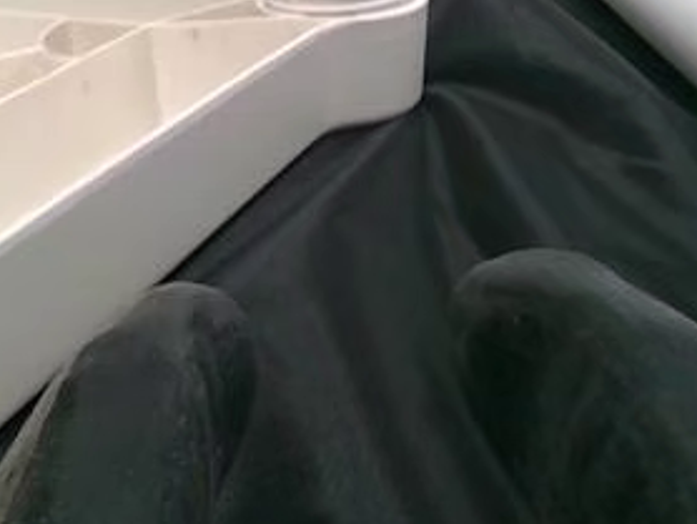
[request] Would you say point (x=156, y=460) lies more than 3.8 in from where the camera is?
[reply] No.
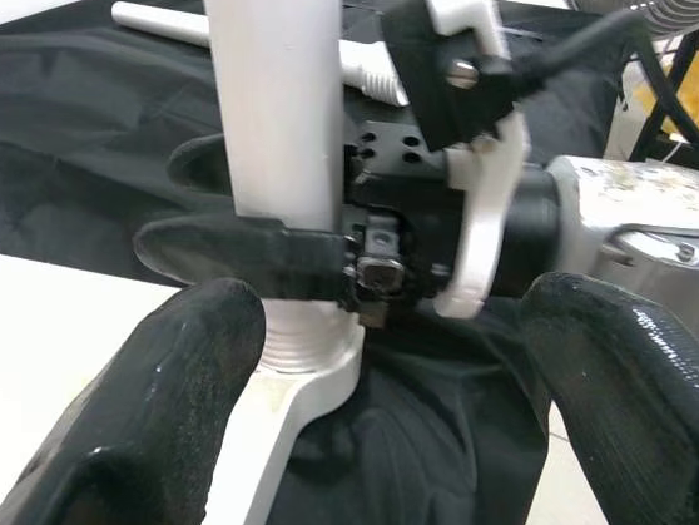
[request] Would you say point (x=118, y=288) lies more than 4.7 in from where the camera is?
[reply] Yes.
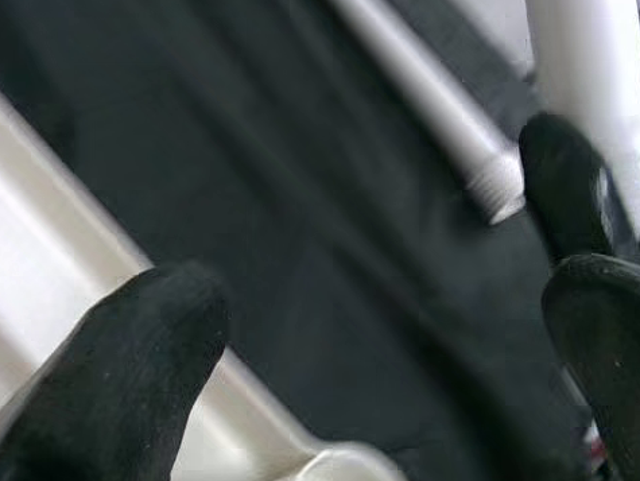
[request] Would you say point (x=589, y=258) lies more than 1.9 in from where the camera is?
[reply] Yes.
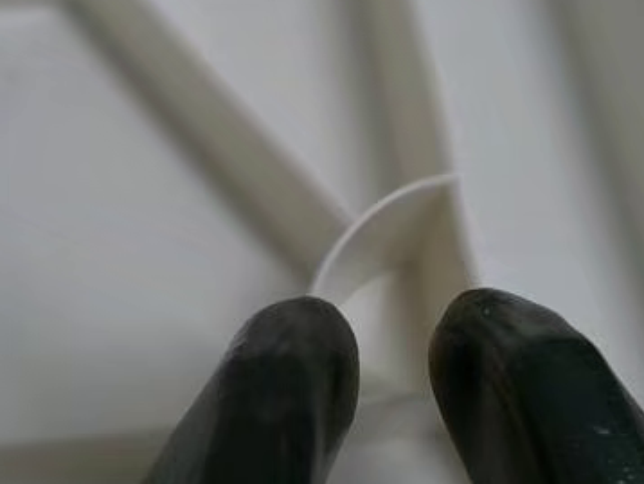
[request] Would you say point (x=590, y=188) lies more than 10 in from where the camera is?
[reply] No.
